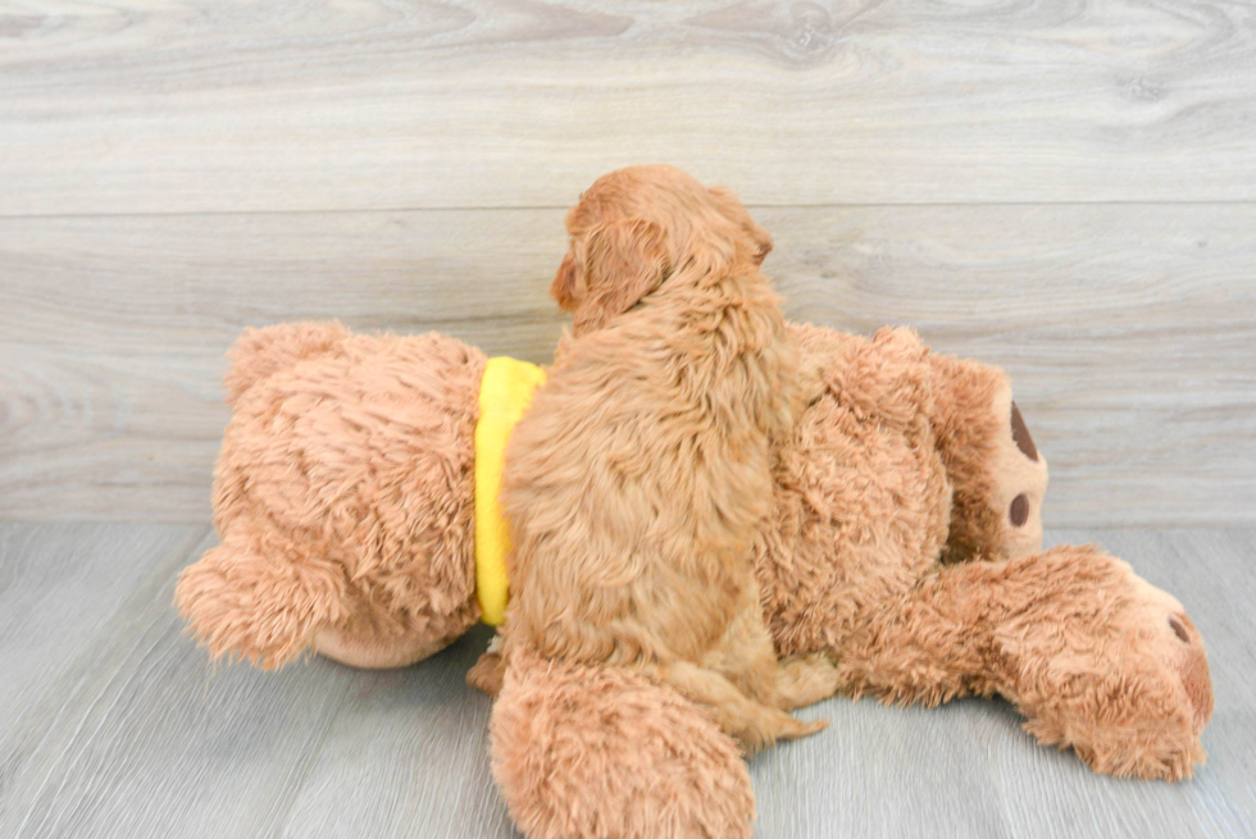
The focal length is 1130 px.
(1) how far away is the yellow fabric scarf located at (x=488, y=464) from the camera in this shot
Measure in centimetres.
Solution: About 56.3 centimetres from the camera.
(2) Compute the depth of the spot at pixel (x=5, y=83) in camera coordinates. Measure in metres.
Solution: Maybe 0.700 metres.
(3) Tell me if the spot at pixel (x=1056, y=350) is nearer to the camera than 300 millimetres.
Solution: no
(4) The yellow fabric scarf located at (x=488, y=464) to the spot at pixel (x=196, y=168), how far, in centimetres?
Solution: roughly 30.6 centimetres
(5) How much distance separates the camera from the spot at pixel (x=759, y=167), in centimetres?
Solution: Approximately 68.5 centimetres.
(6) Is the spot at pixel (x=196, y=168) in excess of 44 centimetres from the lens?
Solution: yes
